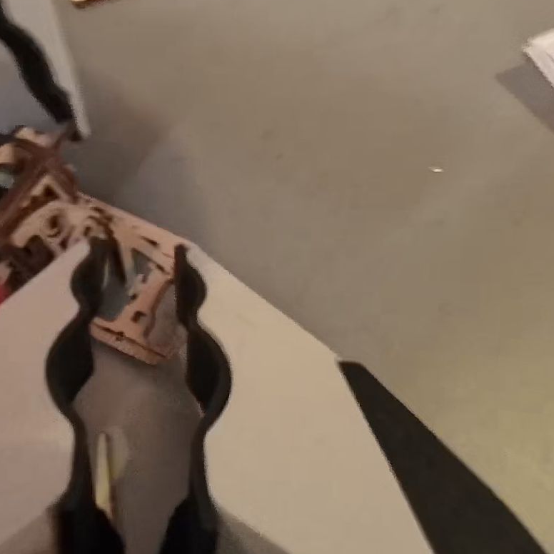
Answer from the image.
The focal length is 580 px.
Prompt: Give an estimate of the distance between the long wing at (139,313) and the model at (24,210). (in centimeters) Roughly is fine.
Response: Close to 5 cm.

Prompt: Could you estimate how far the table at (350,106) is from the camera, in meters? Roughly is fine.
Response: That's 0.22 m.

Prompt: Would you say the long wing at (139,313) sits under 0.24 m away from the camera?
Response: Yes.

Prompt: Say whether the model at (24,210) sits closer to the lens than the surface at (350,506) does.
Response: No.

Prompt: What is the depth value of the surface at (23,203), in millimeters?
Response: 157 mm from the camera.

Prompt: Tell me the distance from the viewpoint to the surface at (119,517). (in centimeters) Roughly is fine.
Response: Around 16 cm.

